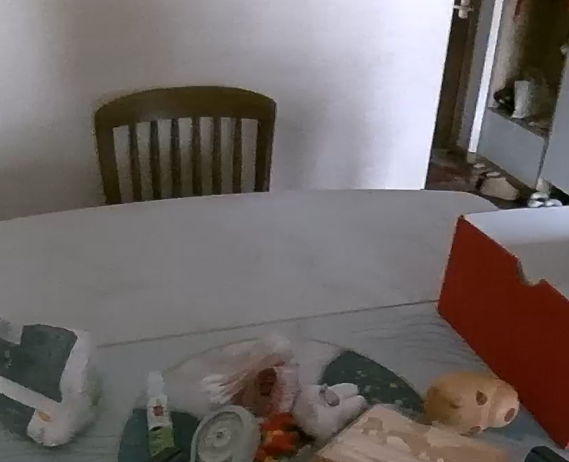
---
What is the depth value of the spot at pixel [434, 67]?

139.8 centimetres

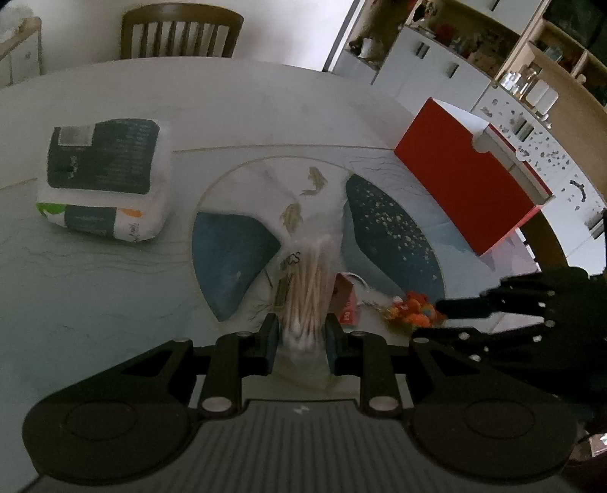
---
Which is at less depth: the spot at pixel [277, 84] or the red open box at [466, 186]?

the red open box at [466, 186]

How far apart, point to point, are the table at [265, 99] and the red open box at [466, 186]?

30.5 centimetres

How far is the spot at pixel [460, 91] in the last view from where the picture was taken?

161.6 centimetres

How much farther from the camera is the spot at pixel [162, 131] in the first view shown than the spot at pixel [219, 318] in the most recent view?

114.4 centimetres

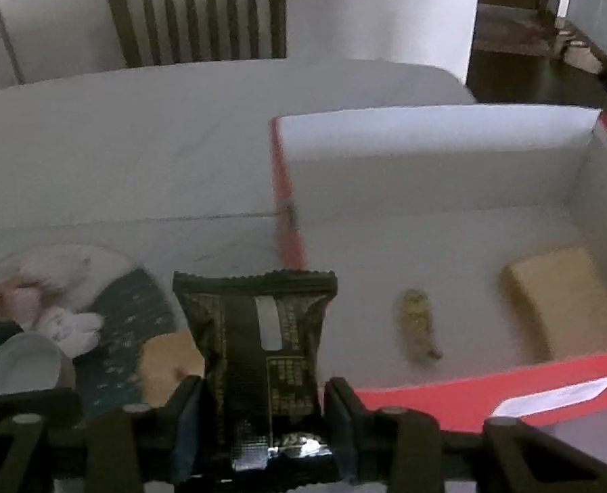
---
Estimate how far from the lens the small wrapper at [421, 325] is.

31.6 centimetres

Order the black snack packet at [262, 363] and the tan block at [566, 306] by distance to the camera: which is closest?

the black snack packet

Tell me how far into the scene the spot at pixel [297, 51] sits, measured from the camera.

120.5 centimetres

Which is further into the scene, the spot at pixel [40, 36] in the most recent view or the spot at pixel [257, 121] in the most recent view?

the spot at pixel [40, 36] in the most recent view

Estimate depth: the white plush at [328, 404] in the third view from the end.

36.2 centimetres

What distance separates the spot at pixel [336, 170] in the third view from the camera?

37.1 centimetres

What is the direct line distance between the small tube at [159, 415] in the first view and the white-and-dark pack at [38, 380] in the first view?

10.5 centimetres

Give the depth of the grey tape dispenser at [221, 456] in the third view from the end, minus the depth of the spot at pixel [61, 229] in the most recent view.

-10.8 centimetres

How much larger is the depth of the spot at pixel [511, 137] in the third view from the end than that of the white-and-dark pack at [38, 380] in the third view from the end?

247.1 centimetres

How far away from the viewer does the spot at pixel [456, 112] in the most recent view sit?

34.6 centimetres

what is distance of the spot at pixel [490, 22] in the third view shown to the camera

233.2 centimetres

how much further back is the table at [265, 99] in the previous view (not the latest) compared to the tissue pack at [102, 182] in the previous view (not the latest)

20.4 centimetres

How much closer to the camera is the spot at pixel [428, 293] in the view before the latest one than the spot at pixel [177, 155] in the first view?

107.5 centimetres

